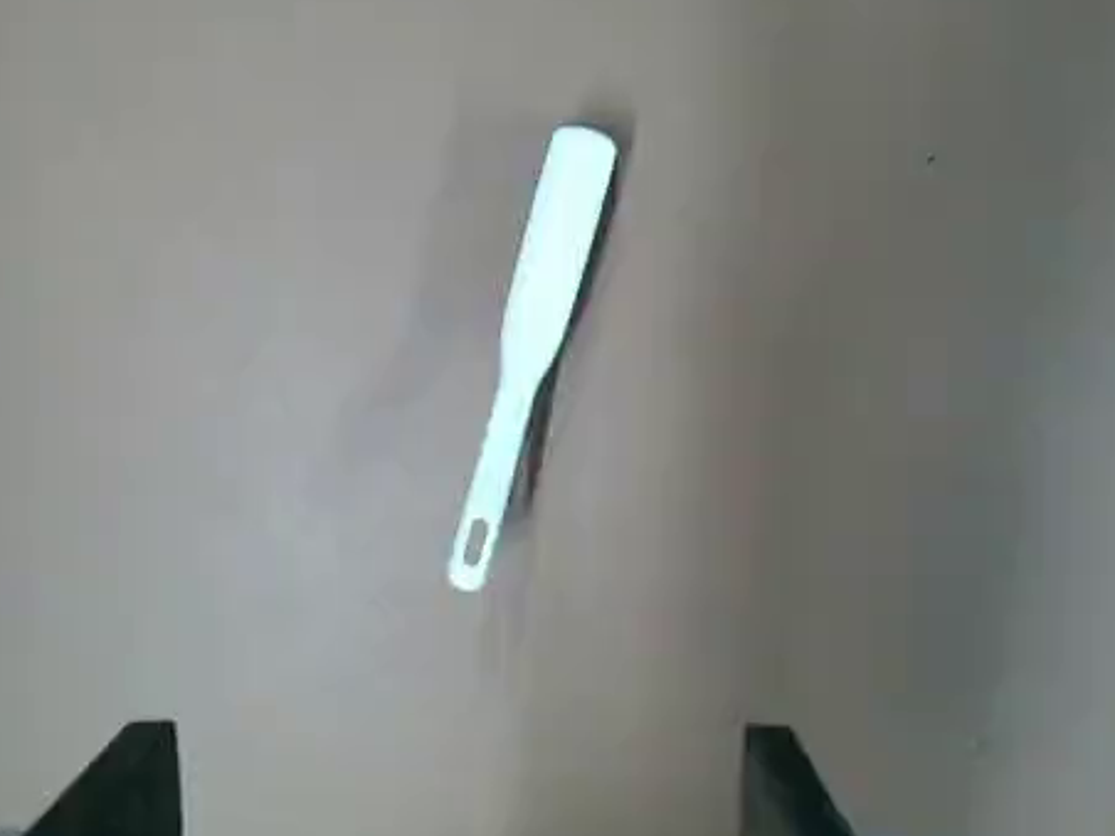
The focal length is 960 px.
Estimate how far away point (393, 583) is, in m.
0.640
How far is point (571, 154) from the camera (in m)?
0.556
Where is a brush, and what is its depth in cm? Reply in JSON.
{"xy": [534, 334], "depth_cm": 57.4}
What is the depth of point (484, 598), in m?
0.640
